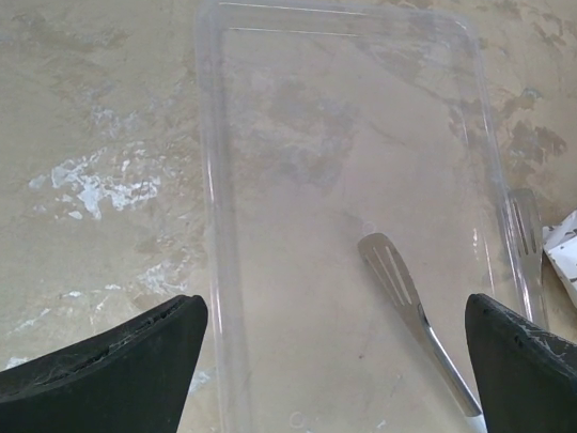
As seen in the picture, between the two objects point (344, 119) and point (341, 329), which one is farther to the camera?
point (344, 119)

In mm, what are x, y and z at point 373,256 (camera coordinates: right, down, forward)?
(67, 31, 356)

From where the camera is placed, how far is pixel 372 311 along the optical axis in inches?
13.60

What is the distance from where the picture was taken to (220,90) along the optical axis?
36.8 cm

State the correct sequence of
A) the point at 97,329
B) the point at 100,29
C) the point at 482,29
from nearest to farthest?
the point at 97,329 → the point at 100,29 → the point at 482,29

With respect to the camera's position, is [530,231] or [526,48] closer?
[530,231]

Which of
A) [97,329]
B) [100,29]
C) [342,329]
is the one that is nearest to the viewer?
[97,329]

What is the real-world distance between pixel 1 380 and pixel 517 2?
51.5cm

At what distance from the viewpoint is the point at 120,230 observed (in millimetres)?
333

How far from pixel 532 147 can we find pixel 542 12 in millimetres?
155

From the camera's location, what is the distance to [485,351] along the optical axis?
0.121 meters

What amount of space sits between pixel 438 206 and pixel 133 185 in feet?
0.774

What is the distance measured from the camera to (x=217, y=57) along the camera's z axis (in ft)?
1.227

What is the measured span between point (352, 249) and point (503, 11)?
0.294 metres

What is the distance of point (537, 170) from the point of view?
0.399 meters

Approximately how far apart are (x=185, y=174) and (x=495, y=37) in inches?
12.53

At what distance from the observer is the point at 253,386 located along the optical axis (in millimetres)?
322

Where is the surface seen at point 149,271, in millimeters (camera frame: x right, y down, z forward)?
(-93, 37, 329)

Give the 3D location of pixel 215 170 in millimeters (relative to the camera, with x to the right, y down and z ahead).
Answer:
(-52, -34, 353)

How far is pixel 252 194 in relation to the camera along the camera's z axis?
35.3 centimetres

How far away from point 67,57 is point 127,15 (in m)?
0.054

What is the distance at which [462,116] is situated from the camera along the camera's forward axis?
1.308ft

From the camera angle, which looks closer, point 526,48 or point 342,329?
point 342,329
